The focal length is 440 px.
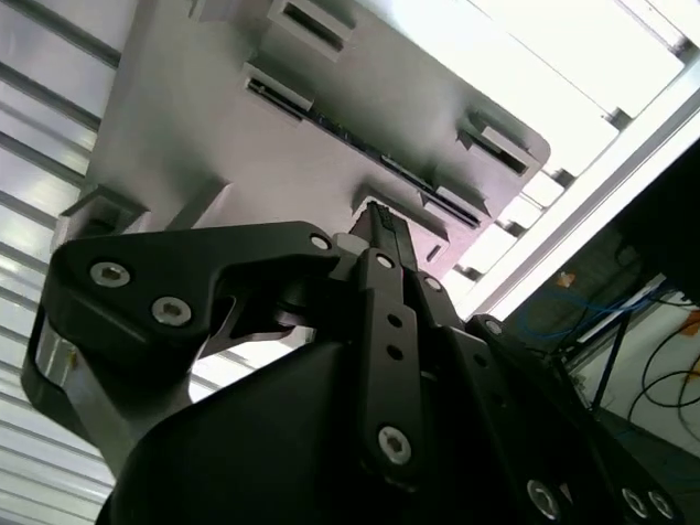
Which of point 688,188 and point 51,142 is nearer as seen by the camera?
point 51,142

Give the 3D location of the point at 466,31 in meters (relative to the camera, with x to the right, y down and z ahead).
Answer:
(0.057, -0.112, 0.209)

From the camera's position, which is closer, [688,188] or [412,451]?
[412,451]

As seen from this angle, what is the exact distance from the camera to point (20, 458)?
0.42 meters

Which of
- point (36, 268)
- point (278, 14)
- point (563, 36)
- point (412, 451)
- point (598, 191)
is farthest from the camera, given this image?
point (36, 268)

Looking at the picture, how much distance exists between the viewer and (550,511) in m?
0.07

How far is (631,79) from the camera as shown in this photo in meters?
0.22

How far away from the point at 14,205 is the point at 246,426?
29.3 cm

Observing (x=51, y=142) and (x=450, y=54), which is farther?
(x=51, y=142)

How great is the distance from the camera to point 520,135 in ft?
0.76

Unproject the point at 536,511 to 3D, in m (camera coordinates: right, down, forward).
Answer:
(0.027, 0.037, 0.064)

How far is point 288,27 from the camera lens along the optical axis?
0.611ft

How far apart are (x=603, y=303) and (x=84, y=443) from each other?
133.3 centimetres

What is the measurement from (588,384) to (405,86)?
1340 mm

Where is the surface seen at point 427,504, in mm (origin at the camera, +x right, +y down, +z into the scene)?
(12, 37, 66)

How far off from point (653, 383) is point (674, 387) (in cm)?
7.0

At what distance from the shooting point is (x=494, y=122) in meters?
0.23

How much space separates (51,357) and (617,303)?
147.0 cm

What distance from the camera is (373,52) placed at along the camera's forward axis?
0.21 meters

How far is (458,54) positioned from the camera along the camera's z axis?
0.21m

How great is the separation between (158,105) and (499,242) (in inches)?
8.35

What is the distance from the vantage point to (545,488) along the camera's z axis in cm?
6.9

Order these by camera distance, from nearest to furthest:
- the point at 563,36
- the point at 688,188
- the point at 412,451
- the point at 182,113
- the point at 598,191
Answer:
the point at 412,451 → the point at 563,36 → the point at 182,113 → the point at 598,191 → the point at 688,188
